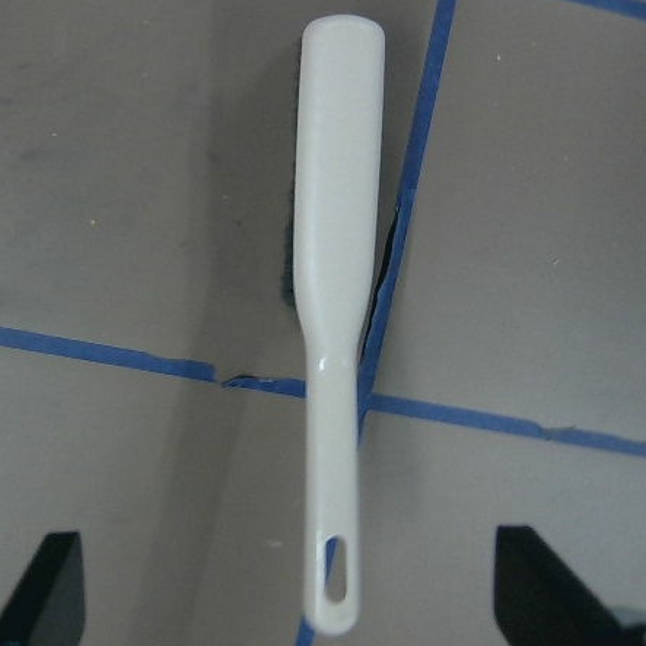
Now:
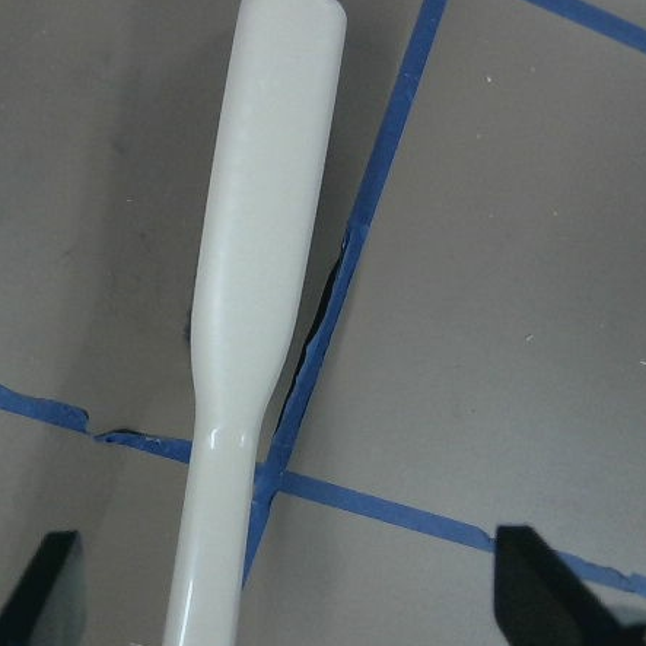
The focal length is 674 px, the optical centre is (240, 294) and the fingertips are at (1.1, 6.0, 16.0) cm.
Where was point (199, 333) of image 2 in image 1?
[300, 289]
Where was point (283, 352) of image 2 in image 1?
[367, 297]
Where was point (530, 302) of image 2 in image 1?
[553, 234]
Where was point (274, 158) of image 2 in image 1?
[343, 150]
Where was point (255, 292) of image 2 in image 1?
[341, 254]
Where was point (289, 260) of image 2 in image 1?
[363, 226]
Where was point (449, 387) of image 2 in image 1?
[495, 310]
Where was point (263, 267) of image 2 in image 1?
[344, 235]
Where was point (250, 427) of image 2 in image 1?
[349, 356]
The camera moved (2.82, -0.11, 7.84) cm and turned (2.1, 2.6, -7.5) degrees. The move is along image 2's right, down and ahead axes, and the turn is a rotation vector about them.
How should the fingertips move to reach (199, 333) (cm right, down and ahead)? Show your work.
In image 1: (300, 289)
Lens distortion: small
With the camera's turn undone = (300, 289) rotated by (-2.1, -2.6, 7.5) degrees = (268, 319)
Parallax in x = 268 - 199 = 69 px
Pixels from centre = 268 - 240 = 28 px
Depth = (focal length × move right - pixels from centre × move ahead) / parallax = (674 × 2.82 - 28 × 7.84) / 69 = (1900.68 - 219.52) / 69 = 1681.16 / 69 = 24.4 cm
Right of the camera = (x - centre x) × depth / focal length = (199 - 240) × 24.4 / 674 = -1.5 cm
Down from the camera = (y - centre y) × depth / focal length = (333 - 294) × 24.4 / 674 = 1.4 cm
Offset = (right, down, depth) - fingertips = (-1.5, 1.4, 24.4) - (1.1, 6.0, 16.0) = (-2.6, -4.6, 8.4) cm
If I closed now, would that point be between the fingertips? no
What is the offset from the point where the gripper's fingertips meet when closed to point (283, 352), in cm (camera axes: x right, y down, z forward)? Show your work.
In image 1: (367, 297)
Lens distortion: small
With the camera's turn undone = (367, 297) rotated by (-2.1, -2.6, 7.5) degrees = (333, 336)
Parallax in x = 333 - 283 = 50 px
Pixels from centre = 333 - 240 = 93 px
Depth = (focal length × move right - pixels from centre × move ahead) / parallax = (674 × 2.82 - 93 × 7.84) / 50 = (1900.68 - 729.12) / 50 = 1171.56 / 50 = 23.4 cm
Right of the camera = (x - centre x) × depth / focal length = (283 - 240) × 23.4 / 674 = 1.5 cm
Down from the camera = (y - centre y) × depth / focal length = (352 - 294) × 23.4 / 674 = 2.0 cm
Offset = (right, down, depth) - fingertips = (1.5, 2.0, 23.4) - (1.1, 6.0, 16.0) = (0.4, -4.0, 7.4) cm
If I closed now, would that point be between the fingertips? no
